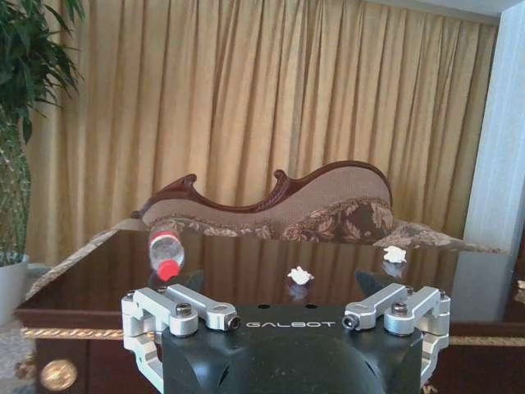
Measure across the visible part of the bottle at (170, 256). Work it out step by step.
Physical size: about 6.1 cm
Opposite edges: (149, 256), (184, 256)
Apparent size = 184 - 149 = 35 px
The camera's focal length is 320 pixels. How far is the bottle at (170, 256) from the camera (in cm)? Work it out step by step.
Distance from the camera = focal length * physical size / apparent size = 320 * 6.1 / 35 = 55.8 cm
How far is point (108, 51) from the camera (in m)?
2.299
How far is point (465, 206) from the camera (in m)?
2.911
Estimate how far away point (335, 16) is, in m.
2.531
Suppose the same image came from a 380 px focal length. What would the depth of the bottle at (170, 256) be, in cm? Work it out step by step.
Distance from the camera = focal length * physical size / apparent size = 380 * 6.1 / 35 = 66.2 cm
